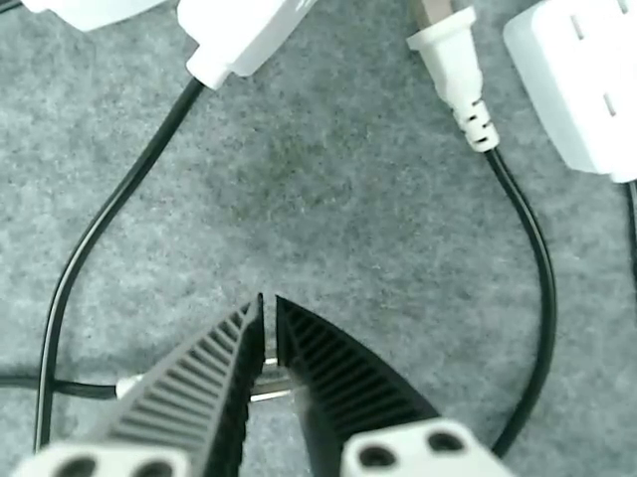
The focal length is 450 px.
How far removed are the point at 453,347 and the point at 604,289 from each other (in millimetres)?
44

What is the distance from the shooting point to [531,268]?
0.125 meters

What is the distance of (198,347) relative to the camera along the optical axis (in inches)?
3.83

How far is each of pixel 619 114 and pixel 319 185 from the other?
0.076 meters

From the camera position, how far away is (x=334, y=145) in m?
0.120

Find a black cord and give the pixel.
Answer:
(61, 386)

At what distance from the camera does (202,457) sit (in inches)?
2.82

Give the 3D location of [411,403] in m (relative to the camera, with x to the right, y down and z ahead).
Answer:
(0.018, 0.031, 0.082)

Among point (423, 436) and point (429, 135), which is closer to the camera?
point (423, 436)

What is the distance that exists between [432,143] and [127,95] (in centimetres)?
8.0

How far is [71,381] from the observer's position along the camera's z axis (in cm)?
13.5

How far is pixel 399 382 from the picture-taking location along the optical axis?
87 mm

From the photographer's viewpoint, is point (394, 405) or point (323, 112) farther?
point (323, 112)

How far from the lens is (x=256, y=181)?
122mm

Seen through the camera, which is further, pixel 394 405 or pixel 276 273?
pixel 276 273

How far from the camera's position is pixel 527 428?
0.452 ft

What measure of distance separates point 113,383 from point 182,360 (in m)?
0.057

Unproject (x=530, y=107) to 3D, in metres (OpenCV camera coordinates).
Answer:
(0.057, -0.032, 0.117)
